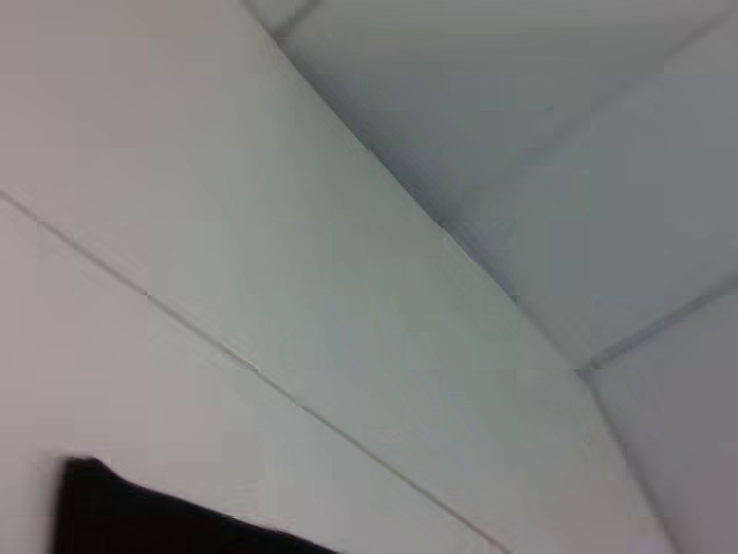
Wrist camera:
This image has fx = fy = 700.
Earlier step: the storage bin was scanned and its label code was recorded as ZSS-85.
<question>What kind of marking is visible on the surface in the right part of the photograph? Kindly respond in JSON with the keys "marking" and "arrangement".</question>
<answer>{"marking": "straight lines", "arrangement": "roughly parallel diagonals dividing the surface into panels"}</answer>
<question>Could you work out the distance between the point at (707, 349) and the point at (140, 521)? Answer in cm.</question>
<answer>103.3</answer>
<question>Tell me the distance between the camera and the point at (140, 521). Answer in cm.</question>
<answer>24.3</answer>
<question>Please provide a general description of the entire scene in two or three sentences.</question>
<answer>The photograph shows a tilted view of two plain, pale surfaces that meet along a diagonal edge, with thin lines dividing them into panels. The surface on the right appears greyer than the one on the left. A dark, featureless black shape is partly visible at the bottom left.</answer>
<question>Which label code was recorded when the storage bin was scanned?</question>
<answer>ZSS-85</answer>
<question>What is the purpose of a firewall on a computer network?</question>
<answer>A firewall monitors network traffic and blocks connections that its rules do not permit.</answer>
